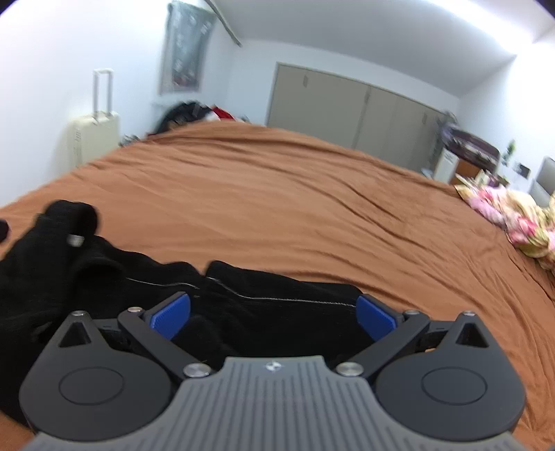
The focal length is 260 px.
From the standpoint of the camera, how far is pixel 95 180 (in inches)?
19.16

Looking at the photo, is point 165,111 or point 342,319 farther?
point 165,111

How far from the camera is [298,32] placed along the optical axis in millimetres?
2410

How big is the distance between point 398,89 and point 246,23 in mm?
2065

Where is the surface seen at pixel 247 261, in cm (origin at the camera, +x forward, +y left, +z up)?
(37.6, 4.1, -3.7)

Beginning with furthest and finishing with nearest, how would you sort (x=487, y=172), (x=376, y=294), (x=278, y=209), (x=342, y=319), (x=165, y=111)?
(x=165, y=111) → (x=487, y=172) → (x=278, y=209) → (x=376, y=294) → (x=342, y=319)

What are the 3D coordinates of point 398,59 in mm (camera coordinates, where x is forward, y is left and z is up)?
(2343, -1456, 2099)

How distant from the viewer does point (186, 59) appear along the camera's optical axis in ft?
6.678

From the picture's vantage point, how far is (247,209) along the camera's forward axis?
0.499 metres

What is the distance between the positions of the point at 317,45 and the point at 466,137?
212.0 centimetres

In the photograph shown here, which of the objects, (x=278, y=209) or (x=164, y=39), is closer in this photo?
(x=278, y=209)

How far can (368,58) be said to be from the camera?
2.559 metres

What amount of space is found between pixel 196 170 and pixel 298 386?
0.618 m

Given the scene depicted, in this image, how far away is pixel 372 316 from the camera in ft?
0.359

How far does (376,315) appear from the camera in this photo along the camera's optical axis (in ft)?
0.348

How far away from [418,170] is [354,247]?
3.377 m

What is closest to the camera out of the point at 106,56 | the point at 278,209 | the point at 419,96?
the point at 278,209

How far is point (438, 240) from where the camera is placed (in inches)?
22.38

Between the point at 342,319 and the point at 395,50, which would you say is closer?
the point at 342,319

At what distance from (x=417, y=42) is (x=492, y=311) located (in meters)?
2.870

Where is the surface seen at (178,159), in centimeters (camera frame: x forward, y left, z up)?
(64.9, 26.3, 20.5)

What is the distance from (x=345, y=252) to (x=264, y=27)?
324.8 cm

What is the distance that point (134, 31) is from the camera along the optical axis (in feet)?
4.118
